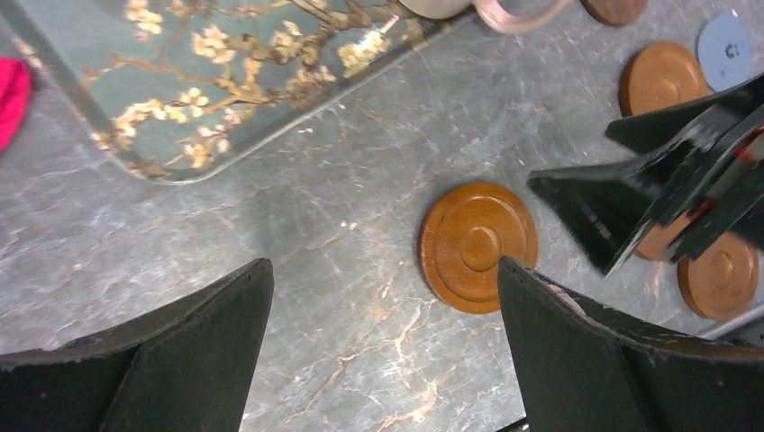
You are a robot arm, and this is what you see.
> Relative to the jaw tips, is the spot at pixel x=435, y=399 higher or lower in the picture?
In the picture, the spot at pixel x=435, y=399 appears lower than the jaw tips.
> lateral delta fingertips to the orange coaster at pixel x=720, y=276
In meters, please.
0.361 meters right.
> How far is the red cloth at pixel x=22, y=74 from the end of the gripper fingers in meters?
The fingertips are 0.252 meters from the red cloth.
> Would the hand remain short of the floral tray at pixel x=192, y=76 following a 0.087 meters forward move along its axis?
Yes.
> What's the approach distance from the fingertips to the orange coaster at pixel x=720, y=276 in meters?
Around 0.131 meters to go.
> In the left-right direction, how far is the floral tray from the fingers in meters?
Close to 0.129 meters left.
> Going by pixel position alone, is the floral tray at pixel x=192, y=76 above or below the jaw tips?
In the picture, the floral tray at pixel x=192, y=76 is above the jaw tips.
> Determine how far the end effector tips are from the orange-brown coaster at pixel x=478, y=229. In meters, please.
0.193 meters from the fingertips.
